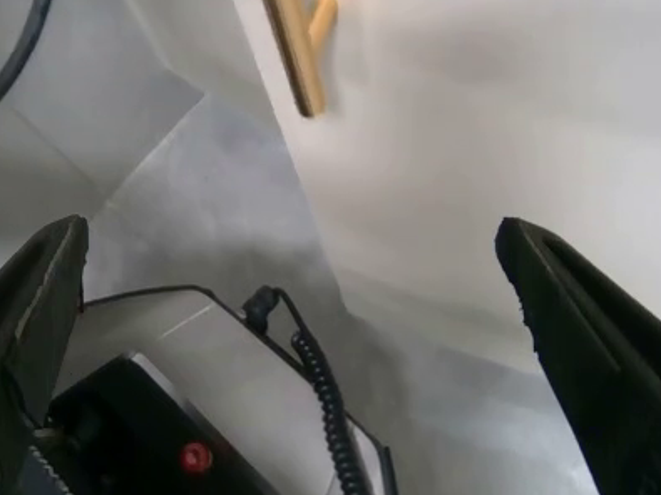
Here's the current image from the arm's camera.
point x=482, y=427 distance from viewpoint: 0.65m
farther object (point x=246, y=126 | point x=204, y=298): point x=246, y=126
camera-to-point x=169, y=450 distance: 0.63m
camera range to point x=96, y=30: 0.66m
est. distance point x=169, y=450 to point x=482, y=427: 0.36m
